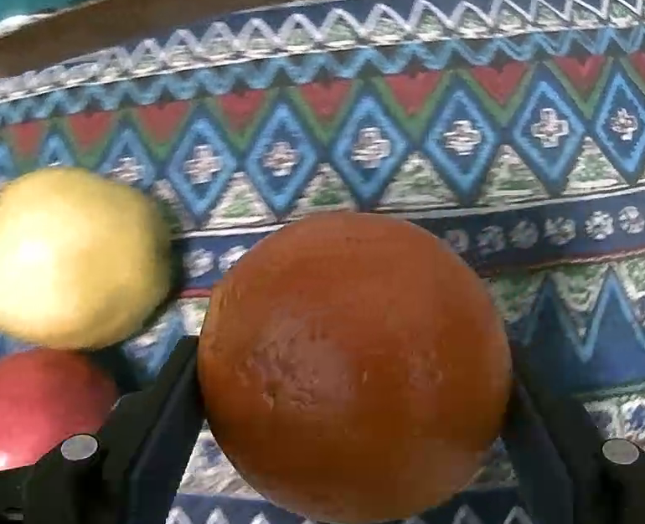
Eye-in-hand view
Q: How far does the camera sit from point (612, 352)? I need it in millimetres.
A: Approximately 166 millimetres
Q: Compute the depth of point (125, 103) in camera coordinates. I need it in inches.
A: Approximately 8.3 inches
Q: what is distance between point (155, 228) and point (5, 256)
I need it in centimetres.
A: Approximately 5.6 centimetres
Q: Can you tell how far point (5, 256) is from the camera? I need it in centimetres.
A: Approximately 15.1 centimetres
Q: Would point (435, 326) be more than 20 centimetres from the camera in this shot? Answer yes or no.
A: No
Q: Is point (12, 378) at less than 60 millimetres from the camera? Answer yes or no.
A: No
